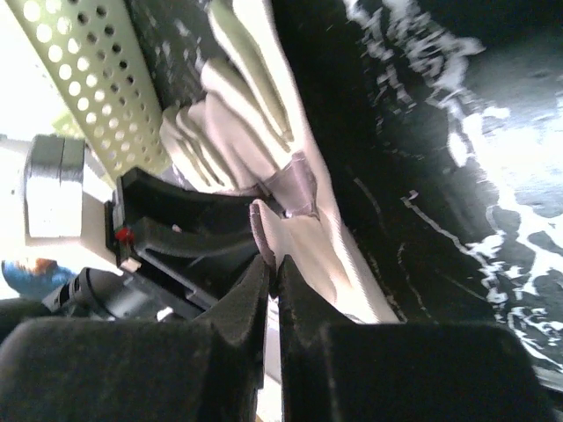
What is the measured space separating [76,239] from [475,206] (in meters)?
0.201

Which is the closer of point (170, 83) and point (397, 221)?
point (397, 221)

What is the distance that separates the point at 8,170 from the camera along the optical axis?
15.8 centimetres

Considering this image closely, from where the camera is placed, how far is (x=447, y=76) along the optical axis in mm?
132

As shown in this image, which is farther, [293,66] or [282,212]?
[282,212]

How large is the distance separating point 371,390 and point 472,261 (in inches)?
6.98

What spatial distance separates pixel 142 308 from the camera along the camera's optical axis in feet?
0.749

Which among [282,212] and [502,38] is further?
[282,212]

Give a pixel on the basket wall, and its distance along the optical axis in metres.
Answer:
[97, 79], 0.290 metres

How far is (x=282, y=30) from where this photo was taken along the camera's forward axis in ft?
0.583

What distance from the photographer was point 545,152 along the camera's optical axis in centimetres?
12.3

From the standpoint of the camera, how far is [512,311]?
18.1cm

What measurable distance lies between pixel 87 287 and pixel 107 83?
0.593 ft

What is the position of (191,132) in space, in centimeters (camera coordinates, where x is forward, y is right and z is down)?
(29.6, -7.8, -7.1)

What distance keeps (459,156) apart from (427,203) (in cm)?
3.6

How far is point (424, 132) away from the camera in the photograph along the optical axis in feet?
0.506

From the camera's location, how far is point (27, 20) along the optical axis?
0.234m

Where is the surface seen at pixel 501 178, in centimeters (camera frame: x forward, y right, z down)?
(14.1, 9.1, -1.5)
